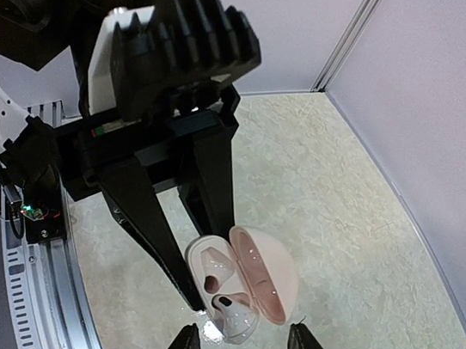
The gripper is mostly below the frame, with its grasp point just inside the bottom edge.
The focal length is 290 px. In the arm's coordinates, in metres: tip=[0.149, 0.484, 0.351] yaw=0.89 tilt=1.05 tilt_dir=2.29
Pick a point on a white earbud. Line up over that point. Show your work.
White earbud: at (237, 319)
Where the gripper would land: (233, 341)
Error right in the picture ≈ 0.002 m
Error up in the picture ≈ 0.009 m
Picture right, in the arm's axes = (cos(yaw), sin(yaw)) = (cos(0.89), sin(0.89)) = (0.629, 0.777)
Picture up, in the arm's axes = (-sin(yaw), cos(yaw)) = (-0.777, 0.629)
Move = error right × picture right + error up × picture up = 0.002 × (0.629, 0.777) + 0.009 × (-0.777, 0.629) = (-0.006, 0.007) m
Goal = tip + move = (0.149, 0.484) + (-0.006, 0.007) = (0.143, 0.491) m
Length of the move = √((-0.006)² + 0.007²) = 0.009 m
Lined up before the move (within 0.02 m)? 0.009 < 0.02, so yes
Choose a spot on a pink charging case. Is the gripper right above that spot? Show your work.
Pink charging case: at (249, 270)
Where the gripper would land: (233, 341)
Error right in the picture ≈ 0.007 m
Error up in the picture ≈ 0.030 m
Picture right, in the arm's axes = (cos(yaw), sin(yaw)) = (cos(0.89), sin(0.89)) = (0.629, 0.777)
Picture up, in the arm's axes = (-sin(yaw), cos(yaw)) = (-0.777, 0.629)
Move = error right × picture right + error up × picture up = 0.007 × (0.629, 0.777) + 0.030 × (-0.777, 0.629) = (-0.019, 0.024) m
Goal = tip + move = (0.149, 0.484) + (-0.019, 0.024) = (0.130, 0.508) m
Length of the move = √((-0.019)² + 0.024²) = 0.031 m
Lined up (within 0.02 m)? 0.031 ≥ 0.02, so no
